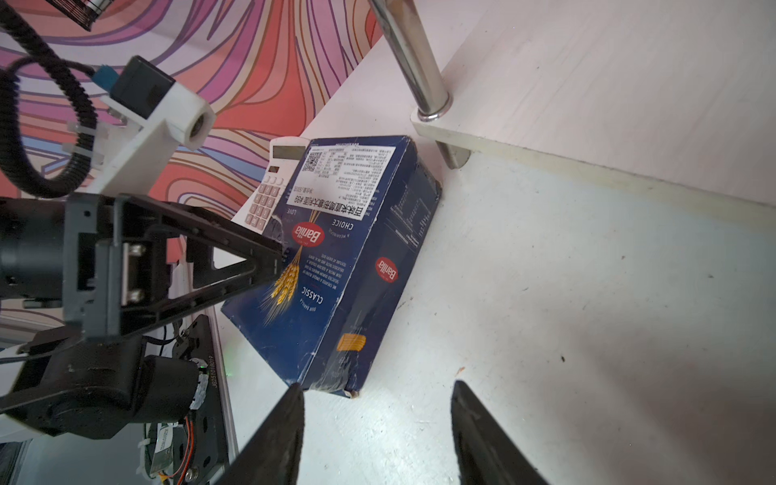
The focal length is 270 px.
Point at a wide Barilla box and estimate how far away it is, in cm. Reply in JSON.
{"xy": [348, 223], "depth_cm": 21.9}
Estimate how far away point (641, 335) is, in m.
0.156
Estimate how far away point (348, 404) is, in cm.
22.8
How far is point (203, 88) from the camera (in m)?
0.428
